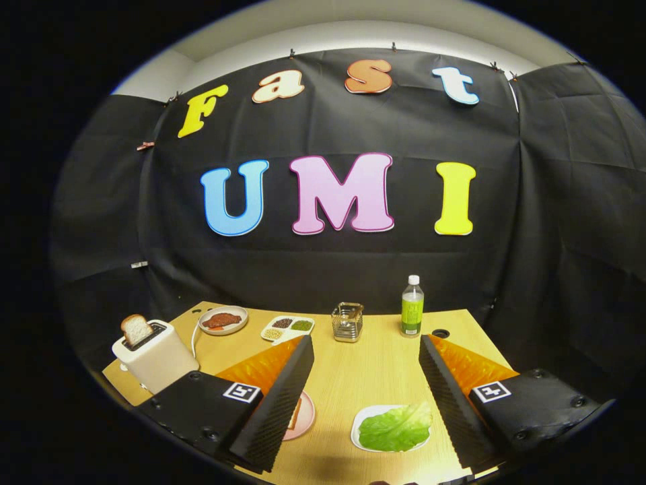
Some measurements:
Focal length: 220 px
(1) What's the camera's distance to point (376,244) (centimetres)? Reply in plain English.
Solution: From where the picture was taken, point (376,244) is about 79.1 cm away.
(2) Let me know the depth of the counter near (365,364). (Unit: centimetres) Reply in plain English.
Solution: The counter near (365,364) is at a depth of 47.4 cm.
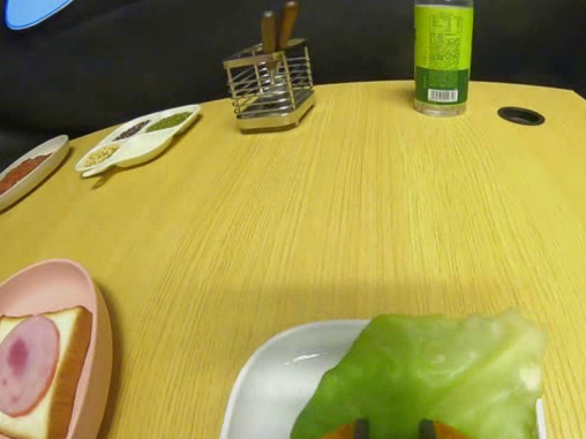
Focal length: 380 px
(3) What's the camera's distance to the white divided condiment dish near (136,138) (centimetres)? Reply in plain English.
Solution: From where the picture was taken, the white divided condiment dish near (136,138) is about 49.2 cm away.
(4) Let me know the depth of the white rounded-square tray near (257,405). (Unit: centimetres) Reply in plain English.
Solution: The white rounded-square tray near (257,405) is at a depth of 15.8 cm.
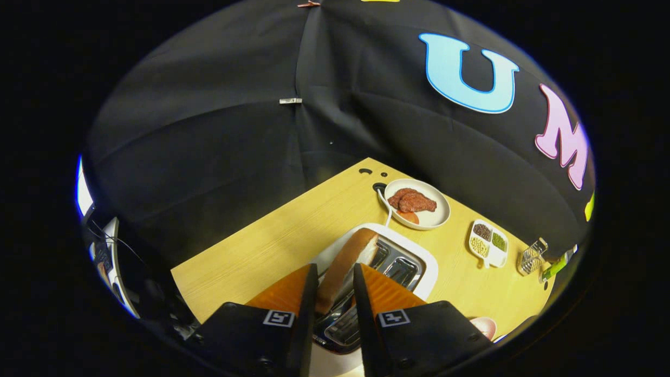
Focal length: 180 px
(5) What's the camera's distance to the toaster near (416,266) (centimetres)? Reply in plain English.
Solution: From where the picture was taken, the toaster near (416,266) is about 16.0 cm away.
(6) Let me know the depth of the worktop near (269,245). (Unit: centimetres) Reply in plain English.
Solution: The worktop near (269,245) is at a depth of 35.9 cm.
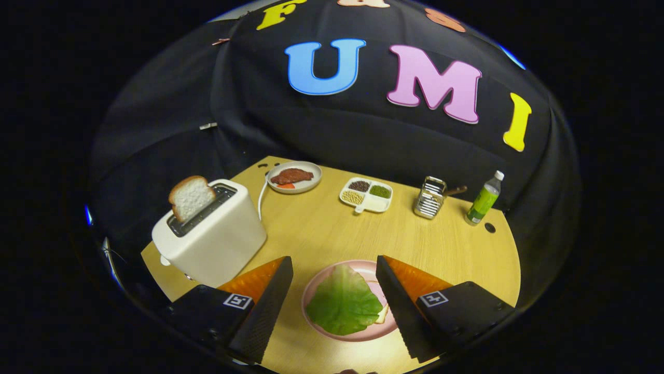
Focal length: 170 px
(7) What's the camera's distance to the smooth white toaster near (218,239) (centimetres)? Reply in plain English.
Solution: From where the picture was taken, the smooth white toaster near (218,239) is about 22.0 cm away.
(8) Let me know the depth of the wood-grain table near (321,228). (Unit: centimetres) Reply in plain English.
Solution: The wood-grain table near (321,228) is at a depth of 43.8 cm.
